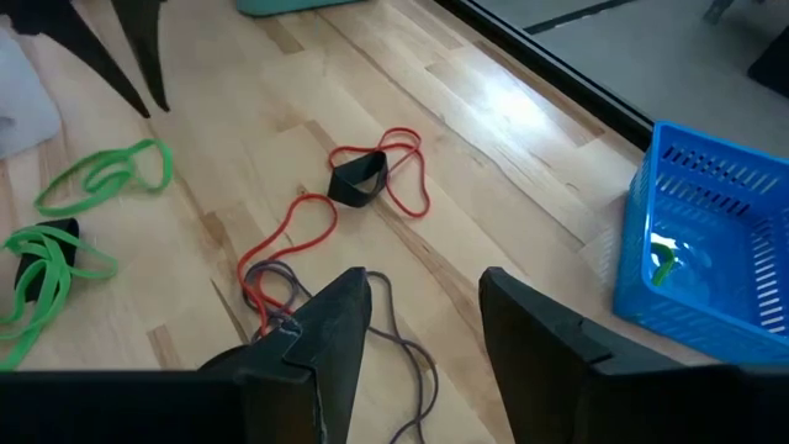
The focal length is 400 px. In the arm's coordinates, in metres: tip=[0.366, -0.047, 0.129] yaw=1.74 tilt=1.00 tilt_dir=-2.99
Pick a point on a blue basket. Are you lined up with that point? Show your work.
Blue basket: at (708, 199)
Going straight down, the gripper lands at: (402, 402)
Offset right in the image ≈ 0.238 m
Offset up in the image ≈ 0.148 m
Image right, in the arm's axes = (cos(yaw), sin(yaw)) = (cos(1.74), sin(1.74)) = (-0.168, 0.986)
Image up, in the arm's axes = (-sin(yaw), cos(yaw)) = (-0.986, -0.168)
Move = offset right × image right + offset up × image up = 0.238 × (-0.168, 0.986) + 0.148 × (-0.986, -0.168) = (-0.186, 0.210) m
Target = tip + move = (0.366, -0.047) + (-0.186, 0.210) = (0.180, 0.163) m
Distance to move = √((-0.186)² + 0.210²) = 0.281 m
Lined up (within 0.02 m)? 0.281 ≥ 0.02, so no
